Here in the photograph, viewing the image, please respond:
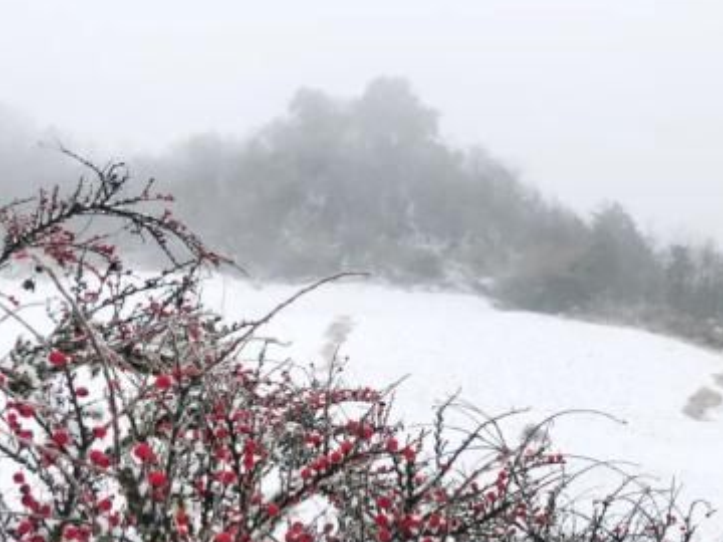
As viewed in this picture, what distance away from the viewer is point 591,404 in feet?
106

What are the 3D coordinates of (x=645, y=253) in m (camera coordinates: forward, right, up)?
(62.89, 24.96, 1.57)

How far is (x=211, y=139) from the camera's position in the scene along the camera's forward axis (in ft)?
258

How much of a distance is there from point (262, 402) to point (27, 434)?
1.28 metres

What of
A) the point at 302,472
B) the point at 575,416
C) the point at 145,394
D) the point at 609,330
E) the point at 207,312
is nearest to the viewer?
the point at 145,394

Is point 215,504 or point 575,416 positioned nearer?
point 215,504

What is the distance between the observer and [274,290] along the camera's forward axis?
2096 inches

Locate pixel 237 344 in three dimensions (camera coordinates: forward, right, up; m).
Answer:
(2.09, -0.34, -0.21)

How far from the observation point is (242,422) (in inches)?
111

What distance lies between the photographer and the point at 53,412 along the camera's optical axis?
2.30m

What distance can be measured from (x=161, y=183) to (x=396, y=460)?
70.3 meters

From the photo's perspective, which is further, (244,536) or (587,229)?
(587,229)

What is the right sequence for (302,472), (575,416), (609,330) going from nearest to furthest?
1. (302,472)
2. (575,416)
3. (609,330)

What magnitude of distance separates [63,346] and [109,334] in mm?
563

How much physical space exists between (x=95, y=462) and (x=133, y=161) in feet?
247

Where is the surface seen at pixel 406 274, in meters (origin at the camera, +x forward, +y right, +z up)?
(58.92, 3.65, -0.29)

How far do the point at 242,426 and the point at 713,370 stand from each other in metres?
39.4

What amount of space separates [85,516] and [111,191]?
239cm

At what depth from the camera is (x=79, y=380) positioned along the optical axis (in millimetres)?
10769

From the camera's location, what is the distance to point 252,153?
73005mm

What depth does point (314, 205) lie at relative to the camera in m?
68.8

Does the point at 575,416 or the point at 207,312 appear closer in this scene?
the point at 207,312

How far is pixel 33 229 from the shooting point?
15.3ft
